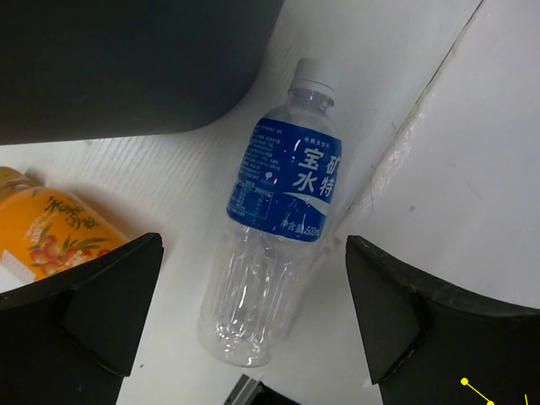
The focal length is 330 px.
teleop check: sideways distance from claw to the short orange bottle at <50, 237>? 123 mm to the left
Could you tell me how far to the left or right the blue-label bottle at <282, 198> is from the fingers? 17 mm to the right
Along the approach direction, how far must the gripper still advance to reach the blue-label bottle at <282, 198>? 49 mm
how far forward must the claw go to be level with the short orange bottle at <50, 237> 28 mm
